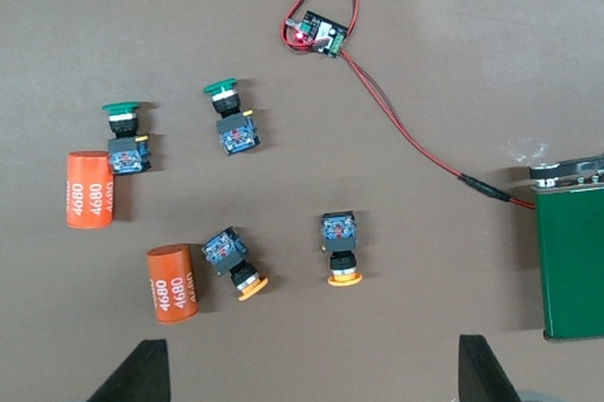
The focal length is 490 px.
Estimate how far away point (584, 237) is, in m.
0.47
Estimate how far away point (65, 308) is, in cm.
59.5
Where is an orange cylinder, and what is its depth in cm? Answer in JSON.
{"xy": [88, 169], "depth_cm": 52.9}
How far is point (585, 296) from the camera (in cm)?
48.0
